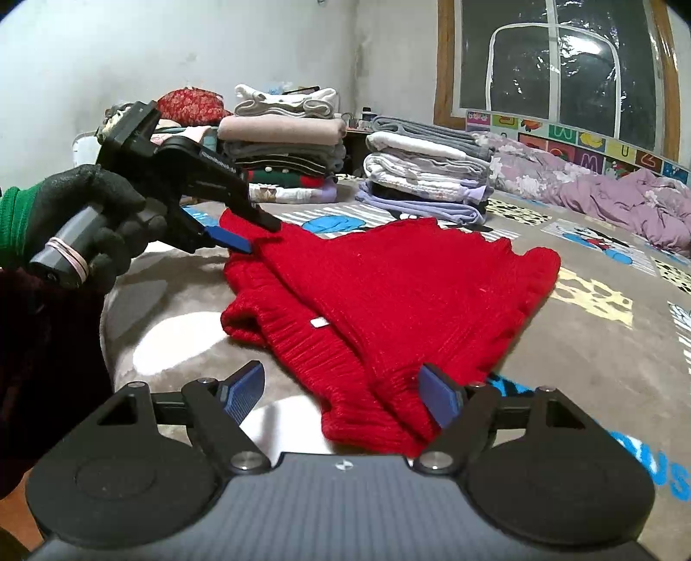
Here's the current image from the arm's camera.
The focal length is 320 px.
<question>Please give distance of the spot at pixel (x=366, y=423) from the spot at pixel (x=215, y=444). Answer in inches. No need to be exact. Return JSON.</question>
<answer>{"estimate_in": 3}</answer>
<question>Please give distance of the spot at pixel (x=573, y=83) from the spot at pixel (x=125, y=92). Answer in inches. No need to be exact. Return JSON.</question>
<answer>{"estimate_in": 93}</answer>
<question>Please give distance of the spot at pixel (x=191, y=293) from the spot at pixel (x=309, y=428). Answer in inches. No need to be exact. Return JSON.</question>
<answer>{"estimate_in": 7}</answer>
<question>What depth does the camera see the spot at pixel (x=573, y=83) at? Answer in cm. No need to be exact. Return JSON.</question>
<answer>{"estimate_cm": 109}</answer>
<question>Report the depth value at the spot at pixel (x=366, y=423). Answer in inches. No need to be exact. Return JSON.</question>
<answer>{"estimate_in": 5}</answer>
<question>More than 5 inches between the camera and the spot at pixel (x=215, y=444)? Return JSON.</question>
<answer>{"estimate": false}</answer>
